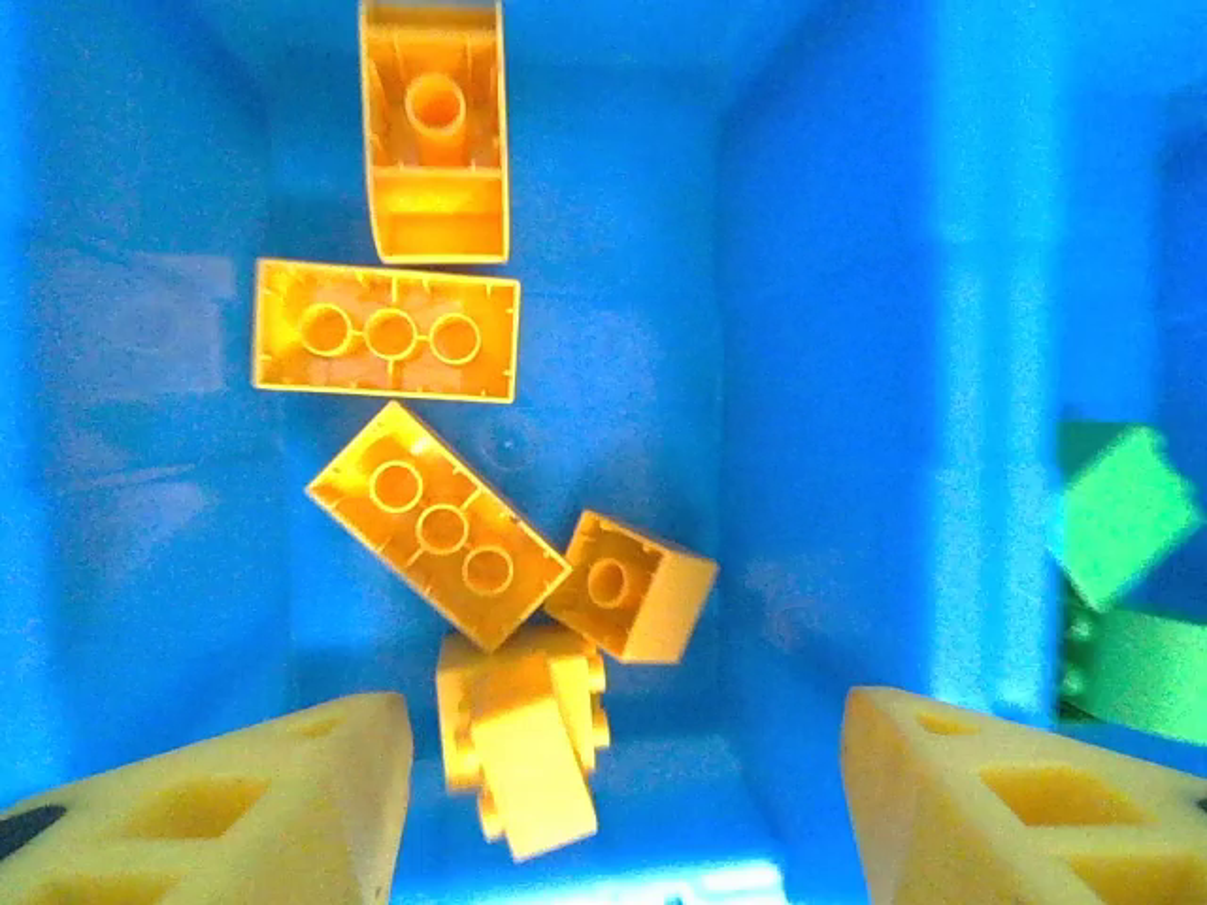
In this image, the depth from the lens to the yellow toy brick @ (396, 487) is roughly seven inches.
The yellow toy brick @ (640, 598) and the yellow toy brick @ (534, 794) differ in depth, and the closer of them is the yellow toy brick @ (534, 794).
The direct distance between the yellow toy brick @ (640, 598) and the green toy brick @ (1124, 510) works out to five inches.
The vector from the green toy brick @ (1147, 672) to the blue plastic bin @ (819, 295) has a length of six inches.
